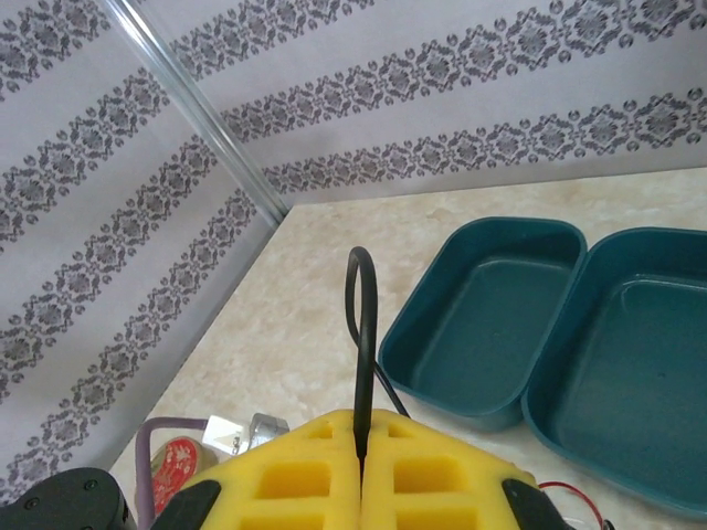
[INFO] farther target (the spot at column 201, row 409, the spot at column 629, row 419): The spot at column 201, row 409
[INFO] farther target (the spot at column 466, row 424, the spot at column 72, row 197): The spot at column 72, row 197
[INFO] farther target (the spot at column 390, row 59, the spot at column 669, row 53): The spot at column 390, row 59
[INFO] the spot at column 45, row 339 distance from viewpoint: 62cm
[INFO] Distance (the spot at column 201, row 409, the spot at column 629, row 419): 54cm
